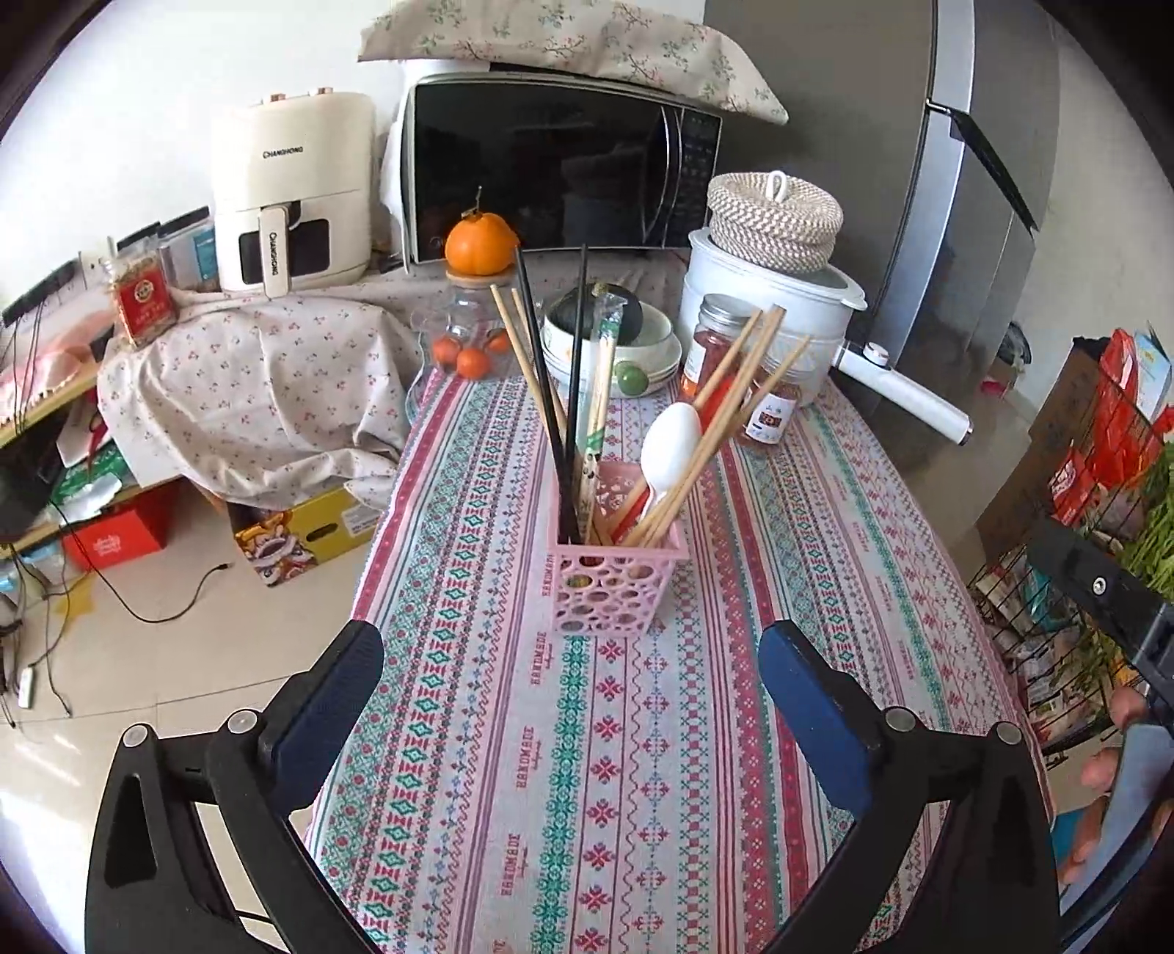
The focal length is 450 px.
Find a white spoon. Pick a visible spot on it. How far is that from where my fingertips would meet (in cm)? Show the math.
Where the fingertips would meet: pixel (573, 612), depth ≈ 13.1 cm
White spoon: pixel (670, 450), depth ≈ 25.0 cm
Forward = object depth − fingertip depth = 25.0 − 13.1 = 11.9 cm
Right of the fingertips ≈ 5.5 cm
Down from the fingertips ≈ -6.0 cm
Straight-line distance = √(forward² + right² + down²) = √(11.9² + 5.5² + (-6.0)²) = 14.4 cm
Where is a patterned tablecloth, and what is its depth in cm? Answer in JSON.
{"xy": [646, 771], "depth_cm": 23.7}
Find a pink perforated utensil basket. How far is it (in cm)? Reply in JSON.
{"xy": [615, 584], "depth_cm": 26.3}
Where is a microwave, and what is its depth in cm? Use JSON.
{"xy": [544, 177], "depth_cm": 47.7}
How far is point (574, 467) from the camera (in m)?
0.278
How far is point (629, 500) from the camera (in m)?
0.291
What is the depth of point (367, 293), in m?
0.510
